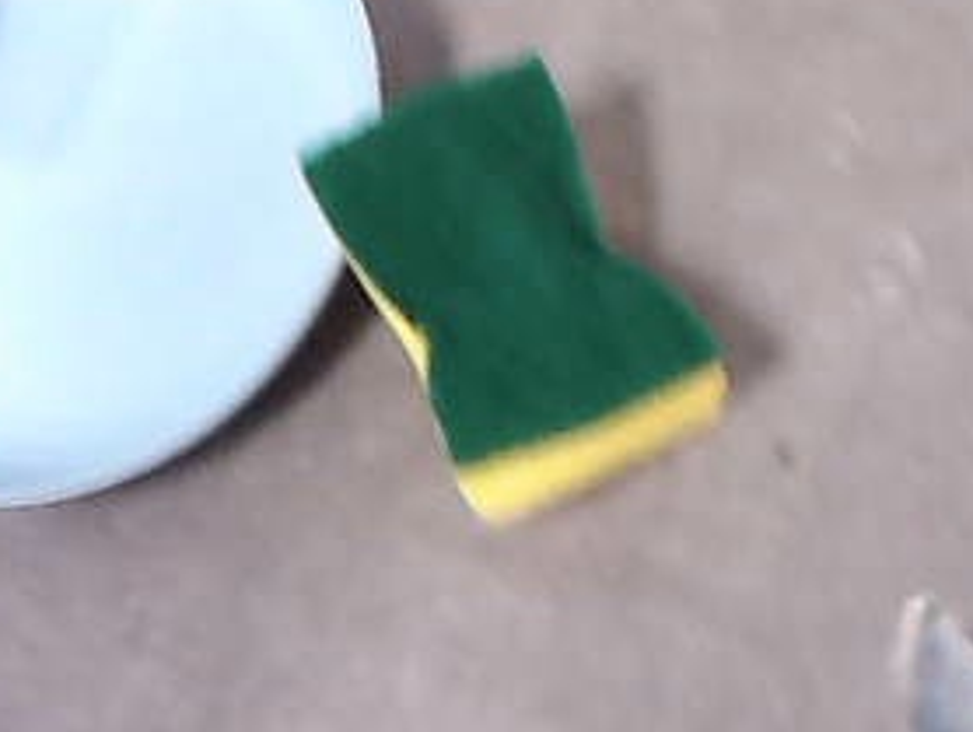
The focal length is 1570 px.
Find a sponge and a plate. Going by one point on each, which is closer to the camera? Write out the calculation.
Sponge: pixel (561, 358), depth ≈ 36.2 cm
Plate: pixel (40, 253), depth ≈ 47.7 cm
Compare the depths: 36.2 < 47.7
Closer to the camera: sponge
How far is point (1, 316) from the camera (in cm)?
47.1
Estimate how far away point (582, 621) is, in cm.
36.9
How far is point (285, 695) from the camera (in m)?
0.39
